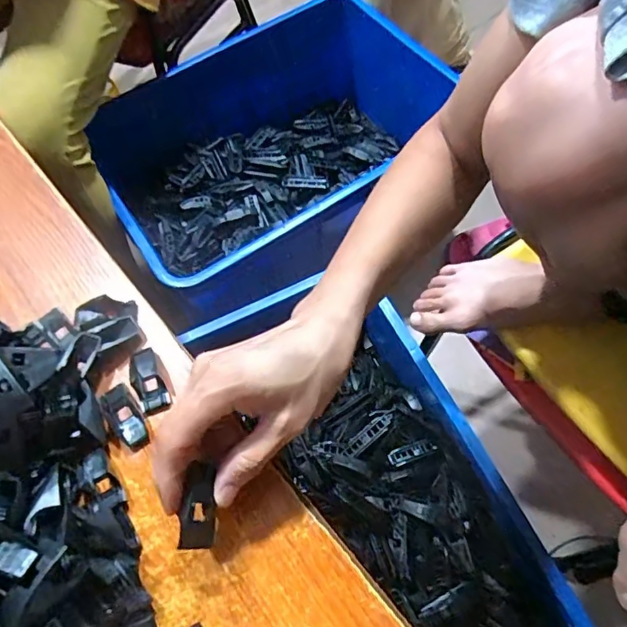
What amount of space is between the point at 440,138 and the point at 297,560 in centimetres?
29.1

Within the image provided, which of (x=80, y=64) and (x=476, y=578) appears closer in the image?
(x=476, y=578)

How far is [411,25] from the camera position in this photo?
1065 mm

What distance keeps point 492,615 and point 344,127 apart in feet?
2.91

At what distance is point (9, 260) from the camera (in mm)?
380

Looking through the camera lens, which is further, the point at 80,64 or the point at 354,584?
the point at 80,64

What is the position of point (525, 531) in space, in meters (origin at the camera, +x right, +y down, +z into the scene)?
(0.246, 0.252, 0.586)

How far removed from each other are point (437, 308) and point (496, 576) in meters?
0.31

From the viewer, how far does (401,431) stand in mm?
632

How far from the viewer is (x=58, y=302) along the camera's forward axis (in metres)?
0.36

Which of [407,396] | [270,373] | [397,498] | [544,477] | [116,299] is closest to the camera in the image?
[270,373]

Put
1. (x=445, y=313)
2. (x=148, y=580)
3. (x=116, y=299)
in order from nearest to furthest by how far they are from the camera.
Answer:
1. (x=148, y=580)
2. (x=116, y=299)
3. (x=445, y=313)

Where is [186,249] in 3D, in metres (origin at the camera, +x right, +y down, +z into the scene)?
(-0.195, -0.097, 0.775)

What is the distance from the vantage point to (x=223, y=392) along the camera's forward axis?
0.24 metres

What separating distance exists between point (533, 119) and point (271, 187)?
605mm

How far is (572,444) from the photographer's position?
59.2 cm

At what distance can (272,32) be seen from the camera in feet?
3.11

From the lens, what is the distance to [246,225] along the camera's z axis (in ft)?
2.56

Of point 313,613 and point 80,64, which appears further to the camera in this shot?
point 80,64

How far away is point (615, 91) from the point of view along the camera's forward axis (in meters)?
0.20

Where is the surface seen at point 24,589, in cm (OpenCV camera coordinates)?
(-13.9, 13.2, 24.3)

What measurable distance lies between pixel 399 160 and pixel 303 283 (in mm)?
327

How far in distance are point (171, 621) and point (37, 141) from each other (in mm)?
585
